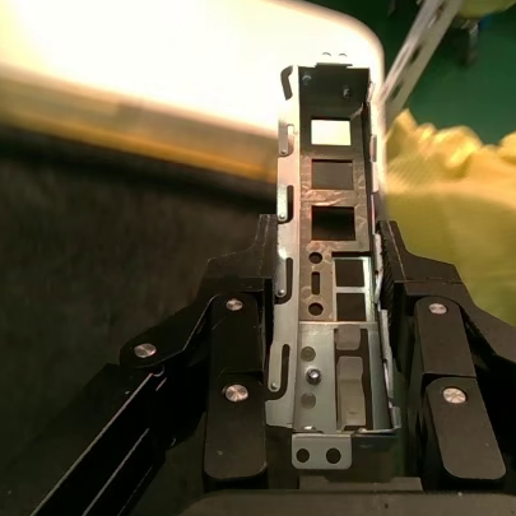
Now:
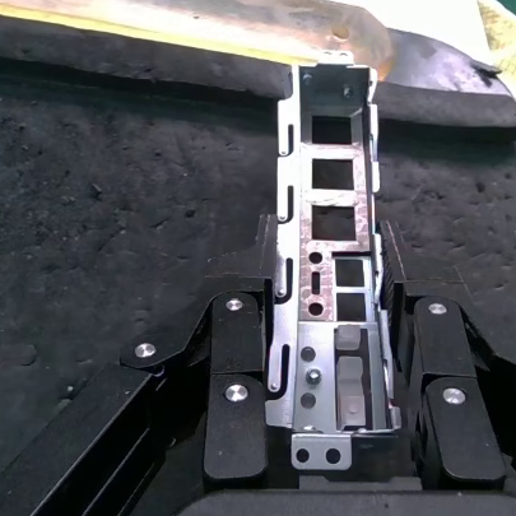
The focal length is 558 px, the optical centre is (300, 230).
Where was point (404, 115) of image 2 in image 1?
hidden
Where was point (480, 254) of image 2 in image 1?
hidden
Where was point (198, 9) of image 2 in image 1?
[193, 136]
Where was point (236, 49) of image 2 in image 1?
[212, 160]
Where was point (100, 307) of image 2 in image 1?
[126, 288]
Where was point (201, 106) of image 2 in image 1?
[188, 192]
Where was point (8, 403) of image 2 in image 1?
[81, 324]
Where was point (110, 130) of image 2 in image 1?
[139, 202]
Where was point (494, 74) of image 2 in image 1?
hidden
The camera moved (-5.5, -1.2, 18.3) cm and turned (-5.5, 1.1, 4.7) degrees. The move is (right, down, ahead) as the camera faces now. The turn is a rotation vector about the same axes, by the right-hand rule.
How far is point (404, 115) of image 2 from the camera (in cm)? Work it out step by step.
Same point in image 1: hidden, so can't triangulate
Estimated depth ≈ 23.4 cm
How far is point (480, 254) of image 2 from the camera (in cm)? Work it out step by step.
Same point in image 1: hidden, so can't triangulate
Estimated depth ≈ 21.9 cm
